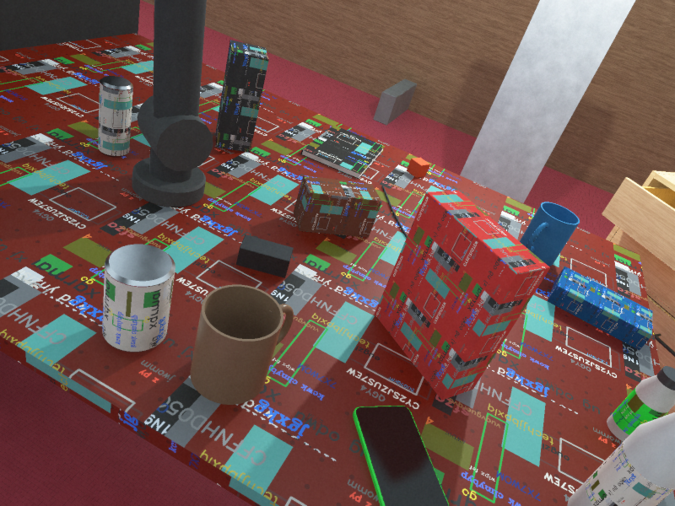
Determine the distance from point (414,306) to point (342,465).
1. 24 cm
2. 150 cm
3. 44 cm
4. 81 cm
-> 1
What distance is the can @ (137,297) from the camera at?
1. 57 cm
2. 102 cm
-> 1
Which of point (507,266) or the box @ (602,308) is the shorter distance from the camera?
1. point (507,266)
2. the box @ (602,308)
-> 1
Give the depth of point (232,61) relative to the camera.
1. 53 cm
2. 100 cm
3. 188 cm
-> 2
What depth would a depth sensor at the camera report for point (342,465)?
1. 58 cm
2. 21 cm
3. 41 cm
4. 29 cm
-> 1
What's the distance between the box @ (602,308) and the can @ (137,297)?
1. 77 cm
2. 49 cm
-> 1
